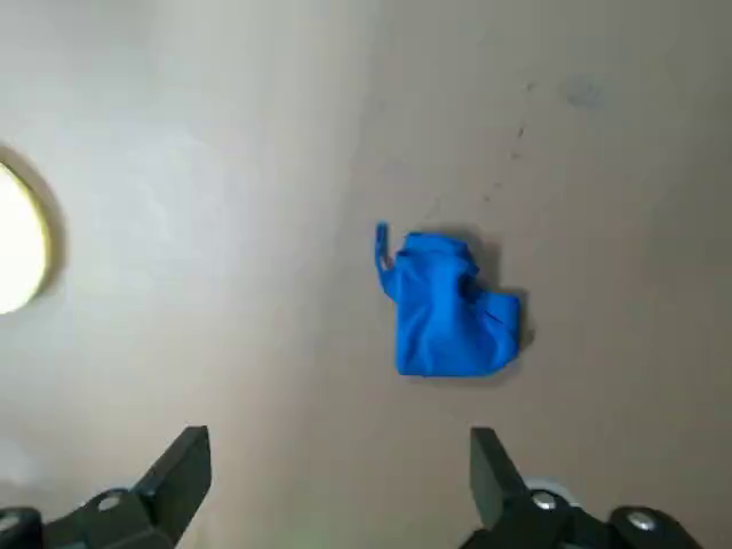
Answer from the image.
**Determine if the end effector, advanced 50 cm along its pointing direction, would still be short of the blue cloth at x=440, y=315. (yes/no)**
No.

